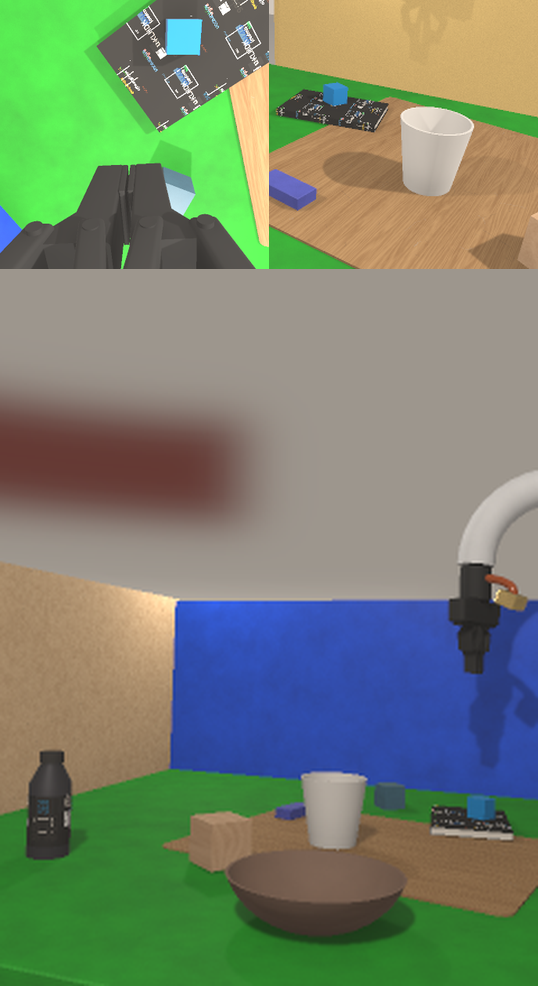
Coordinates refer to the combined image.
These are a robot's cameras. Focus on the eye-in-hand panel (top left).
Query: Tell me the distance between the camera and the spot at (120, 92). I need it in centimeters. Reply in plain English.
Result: Its depth is about 35.5 centimeters.
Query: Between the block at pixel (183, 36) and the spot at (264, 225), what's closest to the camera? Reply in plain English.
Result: The block at pixel (183, 36) is the nearer one.
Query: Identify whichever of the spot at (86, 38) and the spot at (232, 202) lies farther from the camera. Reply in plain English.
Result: Farther: the spot at (232, 202)
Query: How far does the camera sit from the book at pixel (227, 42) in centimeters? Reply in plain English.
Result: Roughly 31.6 centimeters.
